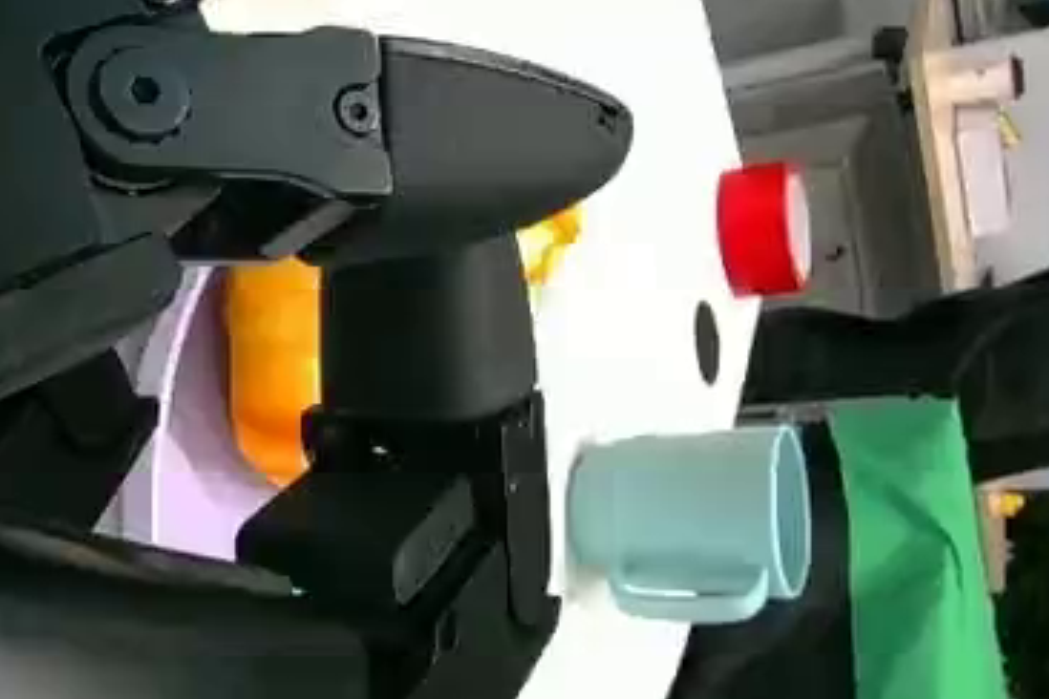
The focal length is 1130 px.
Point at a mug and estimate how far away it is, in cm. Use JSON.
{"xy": [697, 522], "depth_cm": 48.0}
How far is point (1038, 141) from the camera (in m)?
2.039
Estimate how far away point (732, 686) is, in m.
1.018
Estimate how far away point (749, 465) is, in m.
0.478
